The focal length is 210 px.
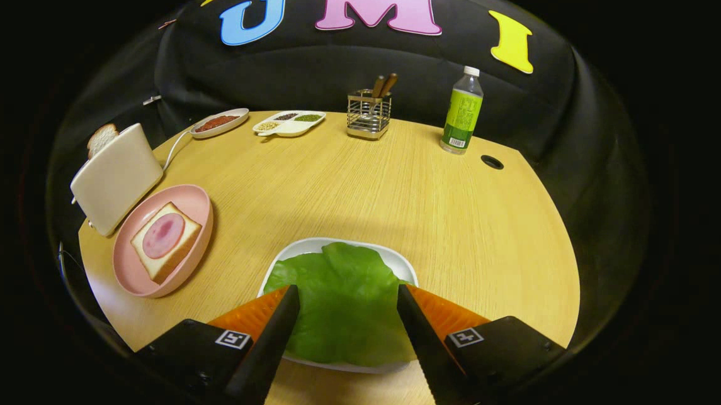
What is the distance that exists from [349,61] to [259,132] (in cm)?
34.7

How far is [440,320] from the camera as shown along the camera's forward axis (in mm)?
90

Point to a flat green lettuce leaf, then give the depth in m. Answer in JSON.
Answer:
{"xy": [342, 300], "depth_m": 0.144}

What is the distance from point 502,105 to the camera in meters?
0.453

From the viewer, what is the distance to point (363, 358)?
0.109m

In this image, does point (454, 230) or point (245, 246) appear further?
point (454, 230)

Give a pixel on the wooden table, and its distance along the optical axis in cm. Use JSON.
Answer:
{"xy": [446, 224], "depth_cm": 24.0}

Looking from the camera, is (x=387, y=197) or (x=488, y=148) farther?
(x=488, y=148)

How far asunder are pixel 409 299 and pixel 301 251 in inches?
4.50

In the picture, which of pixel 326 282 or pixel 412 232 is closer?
pixel 326 282

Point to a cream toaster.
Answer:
(116, 177)

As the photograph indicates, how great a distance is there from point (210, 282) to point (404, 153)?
38.1 centimetres

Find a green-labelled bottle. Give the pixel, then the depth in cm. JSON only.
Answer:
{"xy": [463, 110], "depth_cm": 32.1}

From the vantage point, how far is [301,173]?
12.12 inches

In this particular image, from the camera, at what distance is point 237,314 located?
89 millimetres

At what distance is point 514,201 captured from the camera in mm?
286

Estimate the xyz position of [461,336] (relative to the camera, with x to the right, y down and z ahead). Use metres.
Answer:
(0.046, 0.068, 0.064)

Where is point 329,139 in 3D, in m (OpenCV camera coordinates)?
(-0.064, -0.149, 0.406)

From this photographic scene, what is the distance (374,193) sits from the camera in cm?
28.0

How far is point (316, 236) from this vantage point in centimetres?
22.0

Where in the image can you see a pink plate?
[132,275]

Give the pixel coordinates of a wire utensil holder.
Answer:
[368, 114]

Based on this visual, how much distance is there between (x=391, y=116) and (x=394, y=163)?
32.2 cm
